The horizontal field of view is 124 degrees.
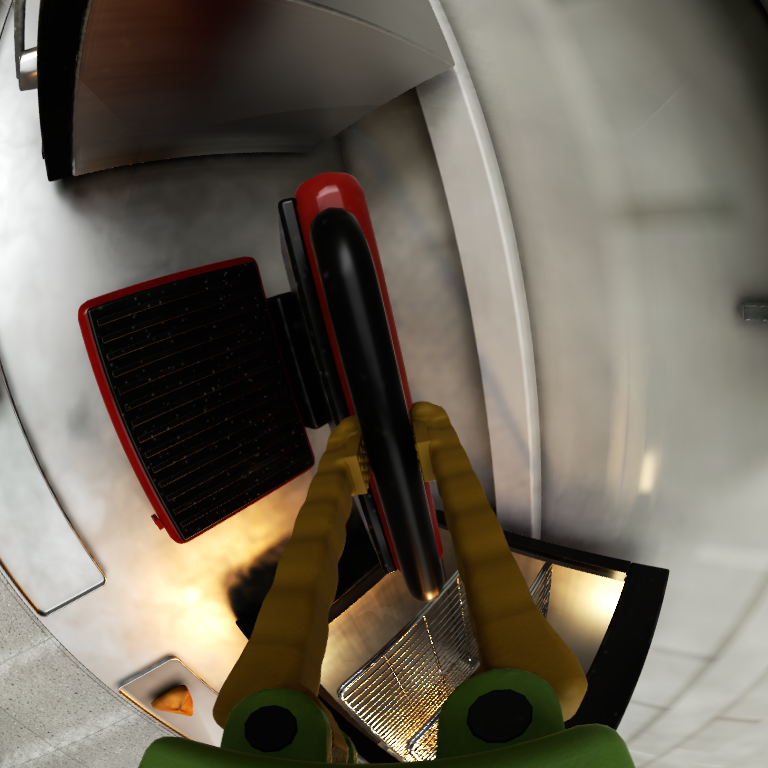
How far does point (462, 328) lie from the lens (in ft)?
1.67

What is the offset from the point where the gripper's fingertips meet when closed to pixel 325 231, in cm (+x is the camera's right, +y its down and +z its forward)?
(-2.6, -8.3, -4.6)

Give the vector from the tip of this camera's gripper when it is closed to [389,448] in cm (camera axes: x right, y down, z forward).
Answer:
(-0.1, 0.2, -2.8)

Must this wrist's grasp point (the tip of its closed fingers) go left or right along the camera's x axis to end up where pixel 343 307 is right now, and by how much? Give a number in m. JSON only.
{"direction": "left", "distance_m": 0.018}

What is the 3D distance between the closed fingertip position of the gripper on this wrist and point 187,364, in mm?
273

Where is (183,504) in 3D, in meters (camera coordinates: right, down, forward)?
(-0.222, 0.134, 0.335)

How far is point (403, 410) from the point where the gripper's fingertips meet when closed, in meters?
0.03

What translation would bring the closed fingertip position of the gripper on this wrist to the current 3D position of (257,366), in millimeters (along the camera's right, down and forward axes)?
(-152, -45, 226)

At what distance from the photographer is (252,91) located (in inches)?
9.85

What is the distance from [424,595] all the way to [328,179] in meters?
0.24

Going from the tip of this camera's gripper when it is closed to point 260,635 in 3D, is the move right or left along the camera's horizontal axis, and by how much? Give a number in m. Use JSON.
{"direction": "left", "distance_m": 0.029}

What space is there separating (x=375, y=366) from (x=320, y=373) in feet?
0.27

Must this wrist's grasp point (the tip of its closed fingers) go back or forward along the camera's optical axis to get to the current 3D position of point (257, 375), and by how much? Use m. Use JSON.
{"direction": "forward", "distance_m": 0.229}

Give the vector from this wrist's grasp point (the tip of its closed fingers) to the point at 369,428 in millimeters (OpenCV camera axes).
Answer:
(-9, -7, -29)

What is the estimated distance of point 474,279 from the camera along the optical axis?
423 millimetres

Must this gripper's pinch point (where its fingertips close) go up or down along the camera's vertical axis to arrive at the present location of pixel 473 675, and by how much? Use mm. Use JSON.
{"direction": "down", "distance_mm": 25}

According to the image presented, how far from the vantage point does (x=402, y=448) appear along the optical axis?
14.5cm

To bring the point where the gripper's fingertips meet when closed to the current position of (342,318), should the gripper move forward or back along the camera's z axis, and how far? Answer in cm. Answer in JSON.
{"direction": "back", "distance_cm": 4.3}

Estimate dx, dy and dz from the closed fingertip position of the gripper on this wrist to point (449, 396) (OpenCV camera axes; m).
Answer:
(0.104, -0.004, 0.405)

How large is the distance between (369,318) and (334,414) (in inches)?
3.83
